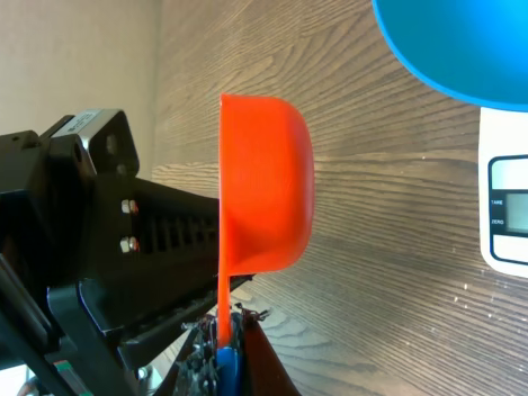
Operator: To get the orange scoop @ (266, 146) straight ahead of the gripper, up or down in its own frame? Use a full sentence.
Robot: For pointing at the orange scoop @ (266, 146), the required vertical shift in the gripper's frame is up.
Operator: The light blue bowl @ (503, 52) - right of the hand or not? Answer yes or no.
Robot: yes
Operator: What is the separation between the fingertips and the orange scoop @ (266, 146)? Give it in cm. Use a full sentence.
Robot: Measured at the fingertips, my distance to the orange scoop @ (266, 146) is 5.2 centimeters.
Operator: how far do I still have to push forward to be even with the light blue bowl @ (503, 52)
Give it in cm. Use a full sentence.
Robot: Looking down the gripper's axis, the fingertips are behind the light blue bowl @ (503, 52) by 10.5 centimeters.
